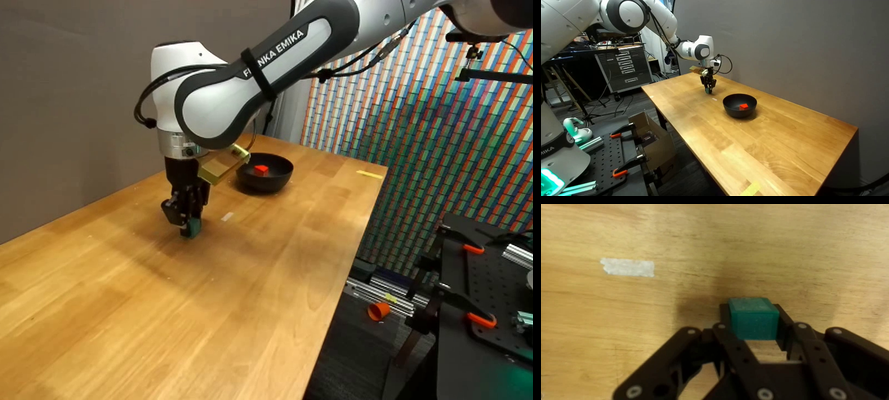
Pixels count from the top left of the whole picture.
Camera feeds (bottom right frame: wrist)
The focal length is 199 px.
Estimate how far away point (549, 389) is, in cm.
20.0
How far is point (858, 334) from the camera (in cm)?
18.7
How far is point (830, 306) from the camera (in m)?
0.179
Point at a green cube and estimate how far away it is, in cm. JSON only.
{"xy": [754, 324], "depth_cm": 14.3}
